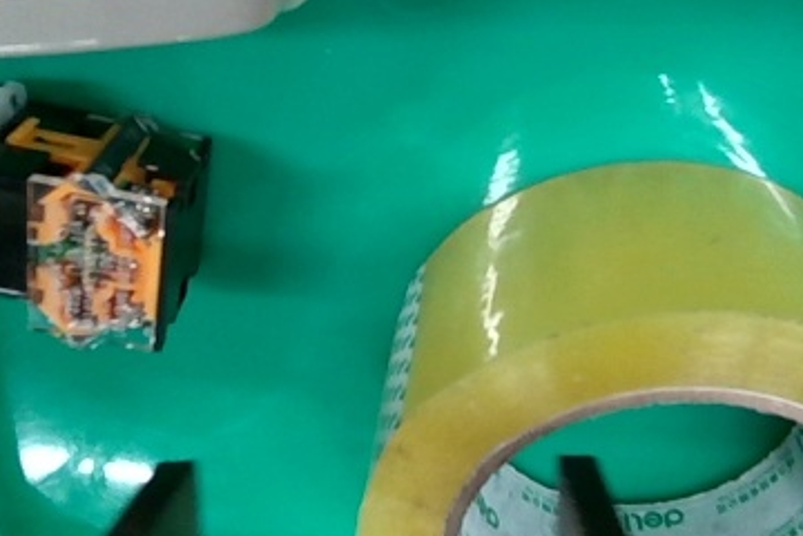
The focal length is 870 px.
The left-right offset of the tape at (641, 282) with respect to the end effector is 0.043 m to the right.
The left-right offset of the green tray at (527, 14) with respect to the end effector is 0.027 m to the right.
